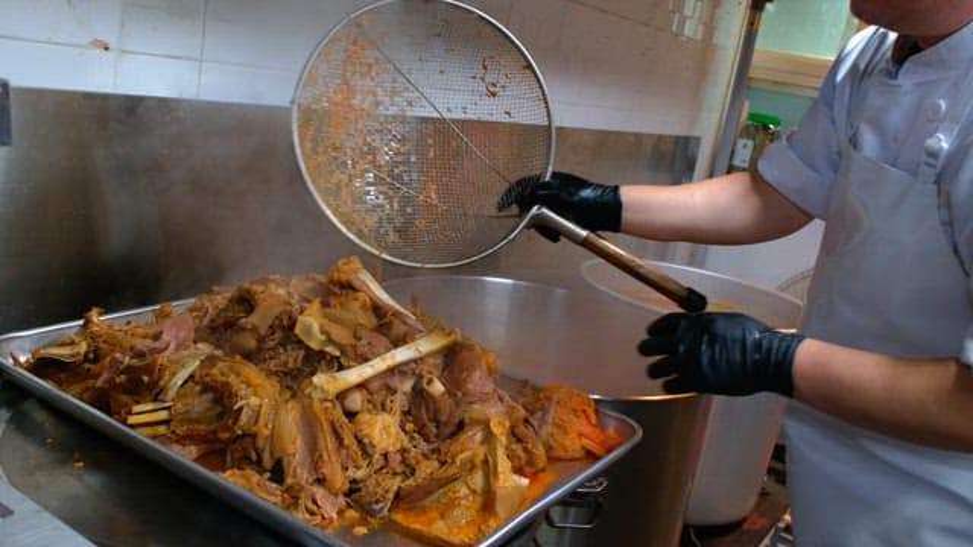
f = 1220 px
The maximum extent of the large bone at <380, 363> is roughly 0.19 m.
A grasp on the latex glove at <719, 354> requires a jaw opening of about 0.10 m.
